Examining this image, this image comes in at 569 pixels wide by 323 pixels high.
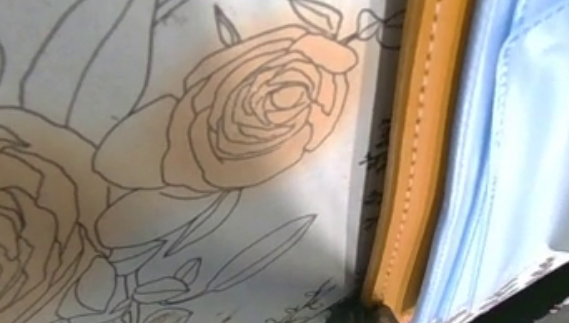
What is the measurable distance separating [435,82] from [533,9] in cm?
1.7

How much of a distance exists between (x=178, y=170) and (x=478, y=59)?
0.140 feet

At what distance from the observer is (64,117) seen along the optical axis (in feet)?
0.254

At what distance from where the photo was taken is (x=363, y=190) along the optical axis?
11.8 centimetres

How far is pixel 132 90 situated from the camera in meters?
0.080

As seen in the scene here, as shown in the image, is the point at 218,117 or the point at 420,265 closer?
the point at 218,117

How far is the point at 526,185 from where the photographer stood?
13.1 cm

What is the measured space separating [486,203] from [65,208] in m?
0.074

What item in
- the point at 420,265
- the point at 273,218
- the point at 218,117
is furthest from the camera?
the point at 420,265

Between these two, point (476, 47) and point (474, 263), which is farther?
point (474, 263)

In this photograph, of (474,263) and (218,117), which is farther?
(474,263)

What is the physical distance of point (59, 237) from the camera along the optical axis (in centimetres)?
8.9

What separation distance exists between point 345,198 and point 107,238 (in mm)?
40

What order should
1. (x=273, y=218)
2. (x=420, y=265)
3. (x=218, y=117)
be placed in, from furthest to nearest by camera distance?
(x=420, y=265) → (x=273, y=218) → (x=218, y=117)

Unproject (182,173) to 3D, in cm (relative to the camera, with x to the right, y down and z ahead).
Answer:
(-1.3, 0.2, 9.3)

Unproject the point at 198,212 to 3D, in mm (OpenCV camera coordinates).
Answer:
(-11, 7, 99)

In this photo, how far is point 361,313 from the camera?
13.2 centimetres

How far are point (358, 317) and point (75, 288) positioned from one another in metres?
0.054

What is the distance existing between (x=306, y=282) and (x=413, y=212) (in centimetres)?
2.3

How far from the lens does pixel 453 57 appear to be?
99 millimetres

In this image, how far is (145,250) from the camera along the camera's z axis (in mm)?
99

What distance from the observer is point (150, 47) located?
7.7cm

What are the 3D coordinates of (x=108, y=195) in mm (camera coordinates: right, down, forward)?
(-21, 4, 89)
